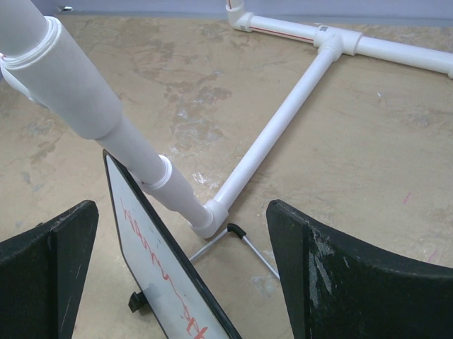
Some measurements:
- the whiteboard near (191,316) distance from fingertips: 0.105 m
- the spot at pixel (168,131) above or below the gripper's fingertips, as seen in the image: above
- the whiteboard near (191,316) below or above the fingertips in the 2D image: below
